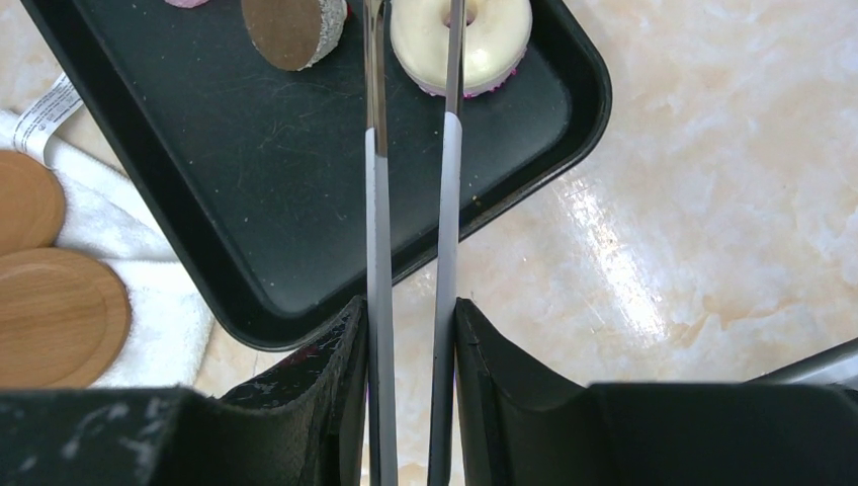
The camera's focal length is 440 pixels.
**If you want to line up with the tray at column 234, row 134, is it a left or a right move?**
Left, I think.

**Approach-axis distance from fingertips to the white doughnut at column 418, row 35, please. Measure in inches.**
Looks like 5.3 in.

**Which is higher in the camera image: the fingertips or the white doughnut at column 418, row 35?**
The white doughnut at column 418, row 35 is higher in the camera image.

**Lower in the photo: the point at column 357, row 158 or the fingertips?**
The fingertips are lower in the photo.

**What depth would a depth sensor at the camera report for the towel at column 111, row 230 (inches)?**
Estimated at 10.3 in.

